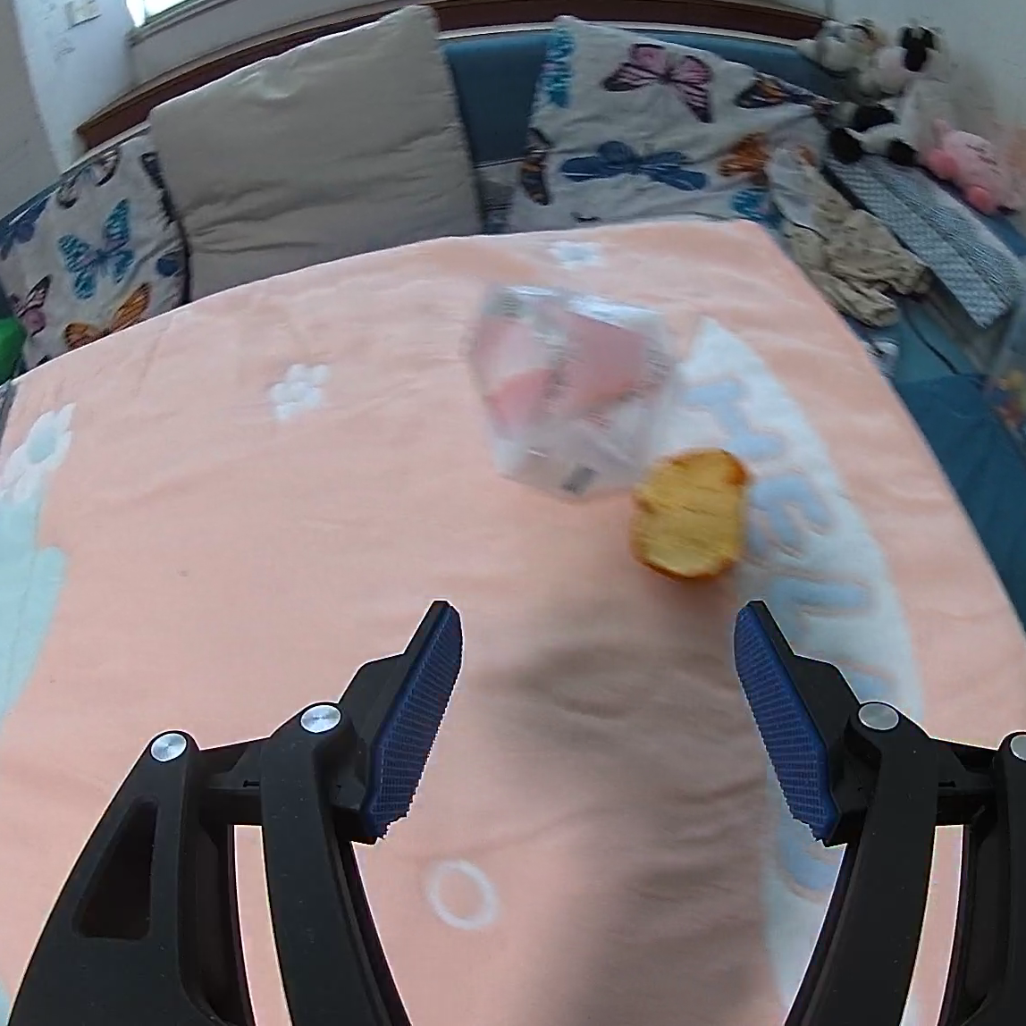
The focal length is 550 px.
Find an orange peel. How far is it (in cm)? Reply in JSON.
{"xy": [692, 513], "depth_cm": 23.1}
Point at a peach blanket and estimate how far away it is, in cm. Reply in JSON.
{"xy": [239, 544], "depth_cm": 23.1}
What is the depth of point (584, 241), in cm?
38.6
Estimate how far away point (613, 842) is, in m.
0.17
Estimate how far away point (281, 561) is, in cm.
22.8
